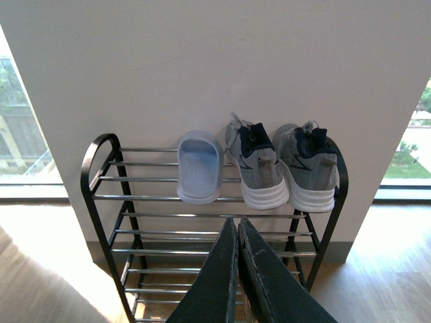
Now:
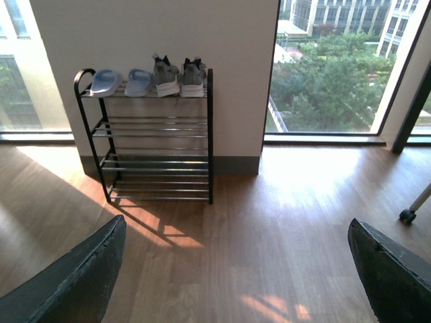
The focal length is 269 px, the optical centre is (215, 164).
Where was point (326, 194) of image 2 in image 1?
hidden
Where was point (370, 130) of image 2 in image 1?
hidden
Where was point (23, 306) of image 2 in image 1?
on the gripper
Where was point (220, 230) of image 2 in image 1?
hidden
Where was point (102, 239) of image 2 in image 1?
on the gripper
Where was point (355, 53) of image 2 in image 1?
hidden
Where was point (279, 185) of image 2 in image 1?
hidden
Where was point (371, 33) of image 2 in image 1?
hidden
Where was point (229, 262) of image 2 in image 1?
hidden
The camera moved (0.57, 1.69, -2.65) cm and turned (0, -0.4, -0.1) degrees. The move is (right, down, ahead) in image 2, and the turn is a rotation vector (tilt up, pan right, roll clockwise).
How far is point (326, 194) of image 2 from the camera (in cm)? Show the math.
Same point in image 1: hidden, so can't triangulate
Depth by eye ~ 128.6 cm
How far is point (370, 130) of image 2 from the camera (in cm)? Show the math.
Same point in image 1: hidden, so can't triangulate
Depth by eye ~ 166.4 cm
